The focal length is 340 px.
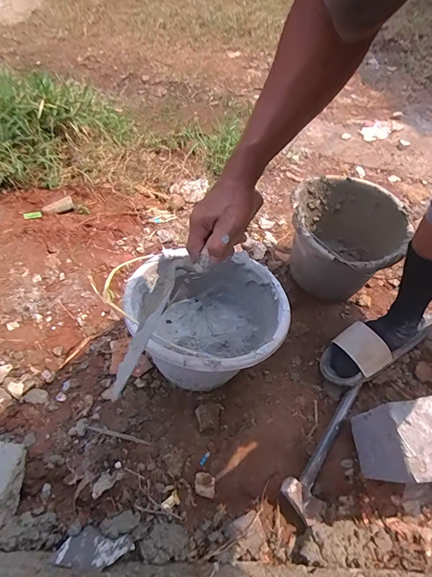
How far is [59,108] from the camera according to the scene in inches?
41.55

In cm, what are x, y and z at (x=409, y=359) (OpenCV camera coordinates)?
(41.2, 15.1, 72.4)

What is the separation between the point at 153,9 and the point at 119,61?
2.444 ft

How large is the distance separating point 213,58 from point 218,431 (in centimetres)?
177.6

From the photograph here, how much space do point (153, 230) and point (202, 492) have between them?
639mm

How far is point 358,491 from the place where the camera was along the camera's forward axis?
595 millimetres

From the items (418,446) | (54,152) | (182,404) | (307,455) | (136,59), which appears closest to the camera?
(418,446)

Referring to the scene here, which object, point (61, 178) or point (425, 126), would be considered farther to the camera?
point (425, 126)

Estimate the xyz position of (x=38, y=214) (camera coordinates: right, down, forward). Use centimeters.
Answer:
(-49.0, -20.2, 93.8)

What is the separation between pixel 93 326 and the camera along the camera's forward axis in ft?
2.48

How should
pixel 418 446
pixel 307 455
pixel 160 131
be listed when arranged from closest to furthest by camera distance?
pixel 418 446 → pixel 307 455 → pixel 160 131

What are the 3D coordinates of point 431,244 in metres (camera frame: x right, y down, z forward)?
(0.362, -0.074, 0.573)

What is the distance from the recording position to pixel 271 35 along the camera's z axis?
73.66 inches

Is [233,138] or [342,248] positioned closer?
[342,248]

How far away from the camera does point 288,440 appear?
2.037 feet

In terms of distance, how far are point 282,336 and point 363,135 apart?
107.8cm

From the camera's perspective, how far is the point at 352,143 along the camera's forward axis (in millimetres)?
1260

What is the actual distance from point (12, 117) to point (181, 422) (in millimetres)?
970

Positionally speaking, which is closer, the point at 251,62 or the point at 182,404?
the point at 182,404

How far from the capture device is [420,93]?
1627mm

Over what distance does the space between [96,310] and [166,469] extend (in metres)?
0.38

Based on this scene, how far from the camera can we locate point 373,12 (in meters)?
0.26

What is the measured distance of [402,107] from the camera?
1.52 m
